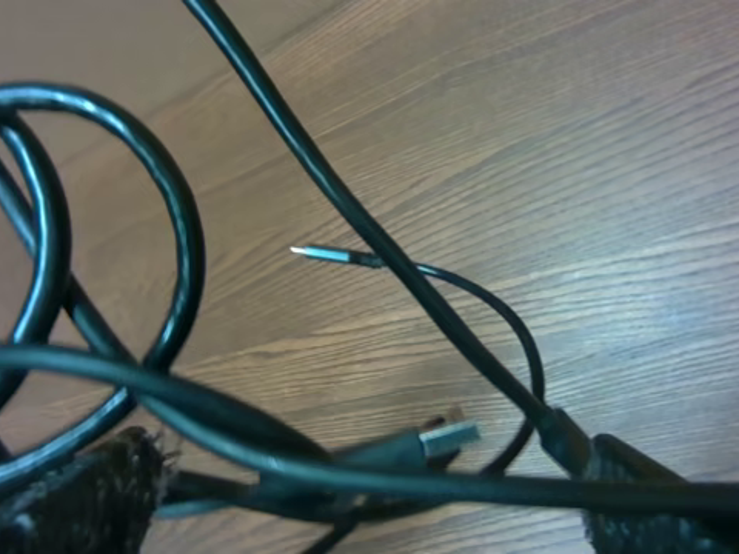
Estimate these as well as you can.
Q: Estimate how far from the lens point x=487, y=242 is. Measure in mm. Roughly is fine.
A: 438
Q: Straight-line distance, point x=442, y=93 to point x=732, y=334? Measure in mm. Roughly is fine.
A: 324
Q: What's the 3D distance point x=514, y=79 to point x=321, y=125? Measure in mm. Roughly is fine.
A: 215
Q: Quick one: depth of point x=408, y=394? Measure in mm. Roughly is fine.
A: 444
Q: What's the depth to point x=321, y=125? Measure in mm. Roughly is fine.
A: 560
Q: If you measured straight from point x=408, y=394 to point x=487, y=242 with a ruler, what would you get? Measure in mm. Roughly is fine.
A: 152
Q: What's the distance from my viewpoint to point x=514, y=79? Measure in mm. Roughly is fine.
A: 457
